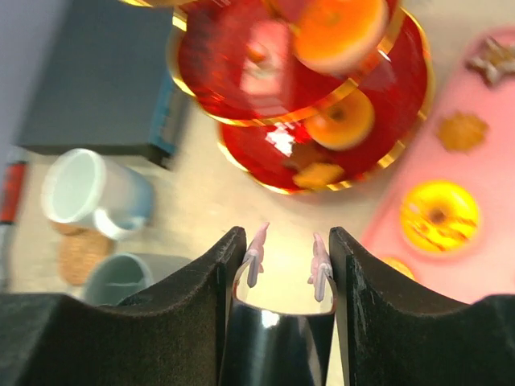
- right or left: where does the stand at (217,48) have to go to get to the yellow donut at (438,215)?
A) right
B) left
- A)
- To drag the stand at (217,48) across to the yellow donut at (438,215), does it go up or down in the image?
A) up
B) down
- B)
